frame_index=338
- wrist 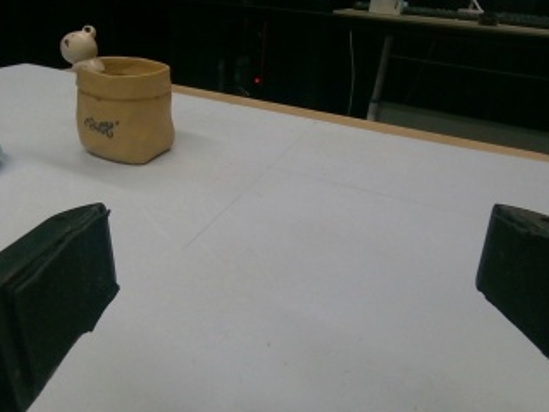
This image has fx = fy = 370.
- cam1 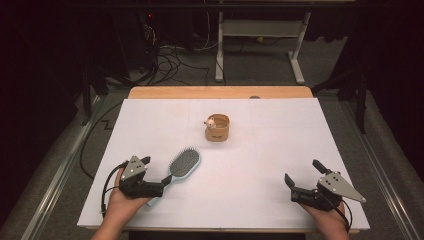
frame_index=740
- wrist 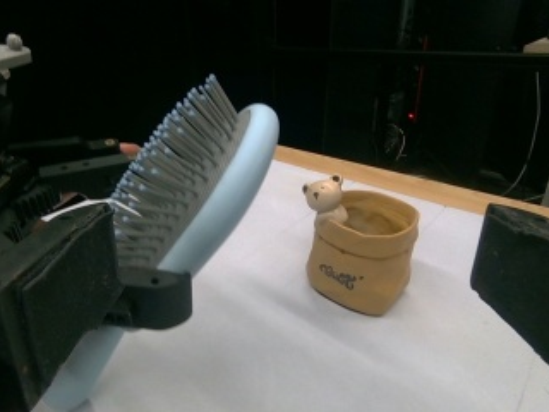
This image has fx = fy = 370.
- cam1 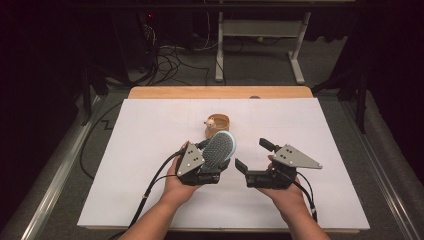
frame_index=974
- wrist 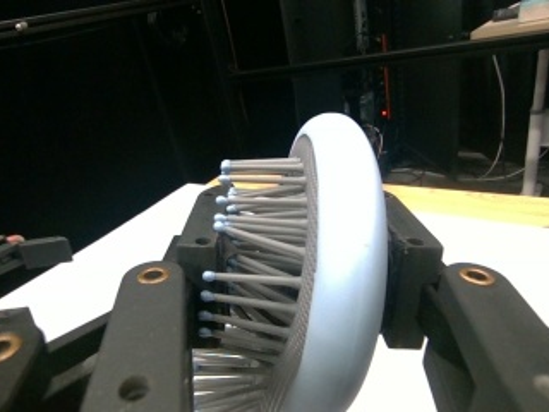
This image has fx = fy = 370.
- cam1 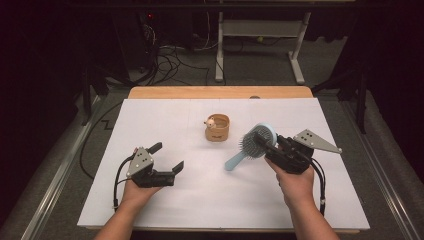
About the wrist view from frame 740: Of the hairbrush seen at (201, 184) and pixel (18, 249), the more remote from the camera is the hairbrush seen at (201, 184).
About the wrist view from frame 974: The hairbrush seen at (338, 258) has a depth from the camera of 69 millimeters.
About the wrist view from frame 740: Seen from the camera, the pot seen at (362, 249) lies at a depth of 268 millimeters.
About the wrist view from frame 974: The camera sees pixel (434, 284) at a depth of 78 millimeters.
